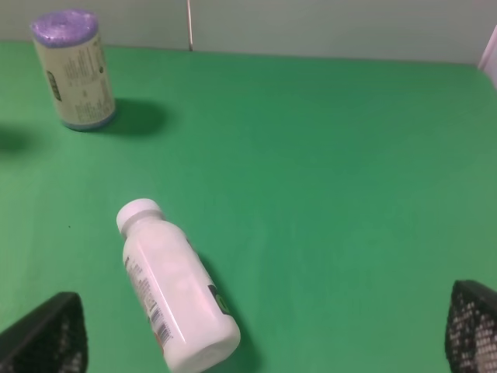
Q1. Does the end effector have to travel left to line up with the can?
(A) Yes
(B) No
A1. A

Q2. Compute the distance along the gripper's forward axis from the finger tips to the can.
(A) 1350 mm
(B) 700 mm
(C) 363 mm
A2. C

